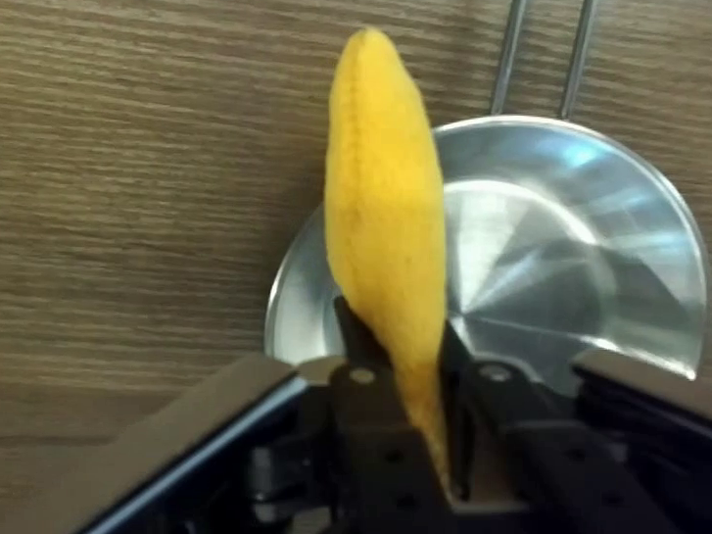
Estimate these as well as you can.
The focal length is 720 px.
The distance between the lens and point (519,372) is 13.7 centimetres.
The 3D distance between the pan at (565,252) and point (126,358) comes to 15.2 centimetres.
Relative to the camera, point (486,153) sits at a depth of 22.8 centimetres.
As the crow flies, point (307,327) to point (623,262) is 10.0 centimetres.
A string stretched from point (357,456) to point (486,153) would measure 14.5 centimetres.
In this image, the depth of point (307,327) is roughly 22.1 centimetres.
